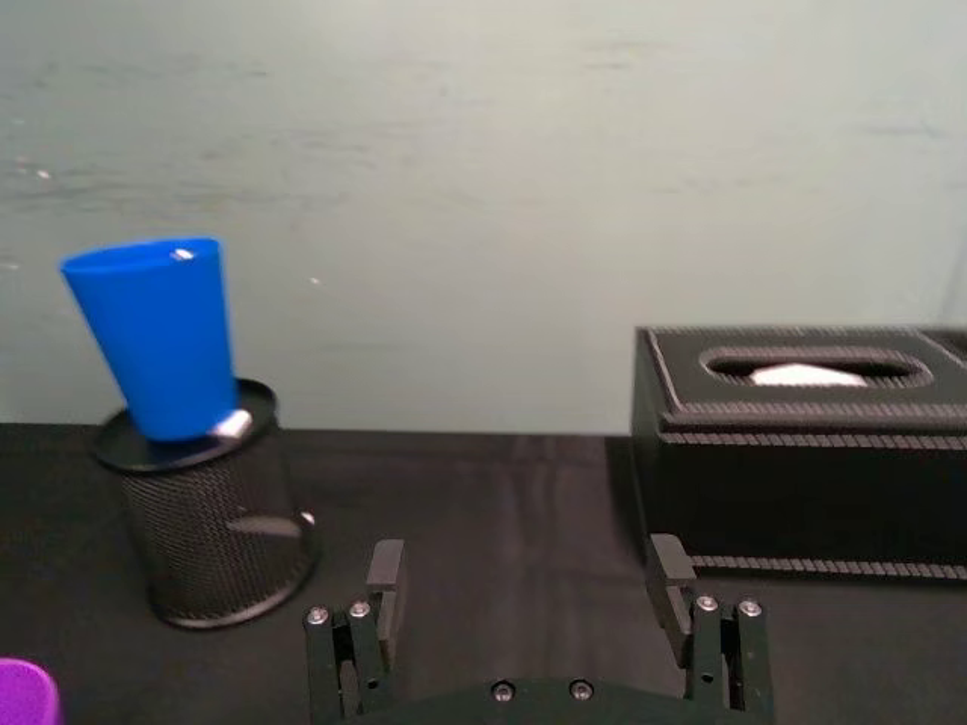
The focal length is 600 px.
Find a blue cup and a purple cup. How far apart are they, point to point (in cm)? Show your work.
Blue cup: at (148, 298), depth ≈ 23.3 cm
Purple cup: at (27, 691), depth ≈ 18.9 cm
Gap across the image ≈ 13.1 cm
Depth gap = 23.3 − 18.9 = 4.4 cm
Distance = √(gap across the image² + depth gap²) = √(13.1² + 4.4²) = 13.8 cm
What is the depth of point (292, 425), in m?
0.83
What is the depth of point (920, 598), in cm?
29.0
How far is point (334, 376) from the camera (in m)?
0.80
